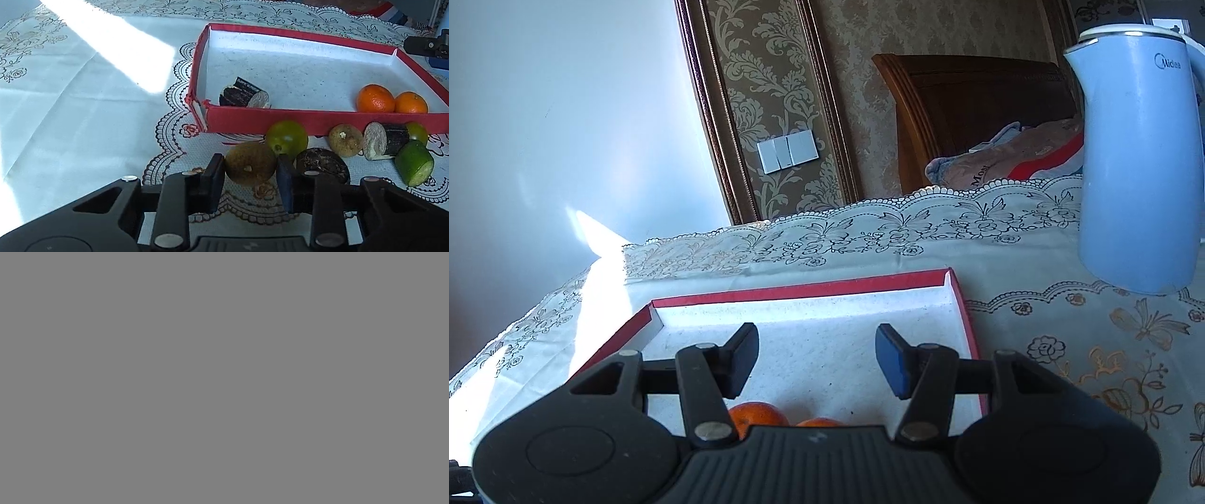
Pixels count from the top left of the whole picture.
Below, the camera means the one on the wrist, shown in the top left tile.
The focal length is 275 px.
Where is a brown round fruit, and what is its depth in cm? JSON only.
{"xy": [250, 163], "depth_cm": 13.6}
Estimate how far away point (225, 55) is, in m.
0.351
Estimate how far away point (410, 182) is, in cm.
19.1
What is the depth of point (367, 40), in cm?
53.9
